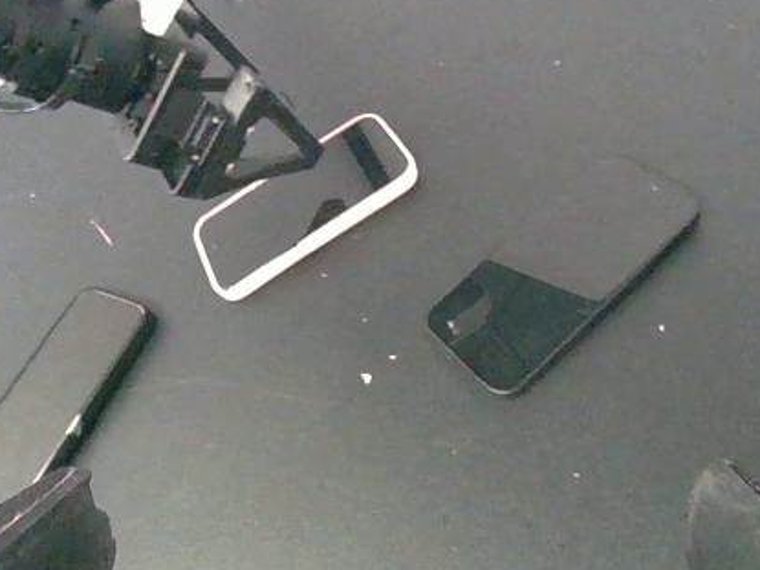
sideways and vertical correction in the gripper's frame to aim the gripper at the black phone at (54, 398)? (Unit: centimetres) left by 21.5 cm, down by 20.9 cm
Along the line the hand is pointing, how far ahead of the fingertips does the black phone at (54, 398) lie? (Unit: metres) 0.292 m
